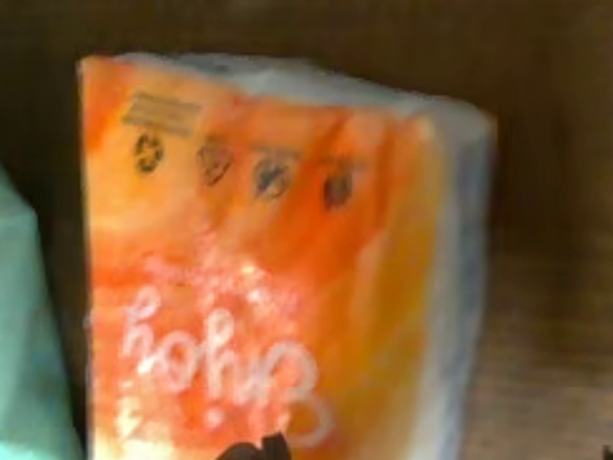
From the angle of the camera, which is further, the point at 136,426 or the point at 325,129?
the point at 136,426

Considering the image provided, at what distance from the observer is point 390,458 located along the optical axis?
98 mm

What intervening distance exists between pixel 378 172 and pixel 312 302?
0.057ft

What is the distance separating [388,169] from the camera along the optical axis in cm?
8.8

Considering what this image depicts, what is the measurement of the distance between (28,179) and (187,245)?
0.060 m

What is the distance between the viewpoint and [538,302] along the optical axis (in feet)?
0.364

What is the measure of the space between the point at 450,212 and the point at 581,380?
3.5cm

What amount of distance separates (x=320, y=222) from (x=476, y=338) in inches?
1.45

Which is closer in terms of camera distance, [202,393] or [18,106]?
[202,393]

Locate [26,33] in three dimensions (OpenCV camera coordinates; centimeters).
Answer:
(-4.7, -3.3, 14.4)

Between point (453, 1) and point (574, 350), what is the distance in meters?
0.051

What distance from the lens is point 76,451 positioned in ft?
0.489

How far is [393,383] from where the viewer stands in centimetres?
9.5

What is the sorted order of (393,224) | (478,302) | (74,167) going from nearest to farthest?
(393,224), (478,302), (74,167)

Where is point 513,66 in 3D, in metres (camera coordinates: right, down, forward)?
(0.028, -0.022, 0.105)

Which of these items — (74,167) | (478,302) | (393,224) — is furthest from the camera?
(74,167)

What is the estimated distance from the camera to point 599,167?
4.04 inches

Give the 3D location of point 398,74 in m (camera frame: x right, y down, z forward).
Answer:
(0.013, -0.022, 0.113)

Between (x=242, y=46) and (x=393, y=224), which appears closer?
(x=393, y=224)

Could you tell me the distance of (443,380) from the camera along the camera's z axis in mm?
105

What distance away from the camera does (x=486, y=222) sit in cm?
11.1

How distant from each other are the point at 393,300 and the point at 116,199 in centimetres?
3.9

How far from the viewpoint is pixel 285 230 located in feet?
0.311
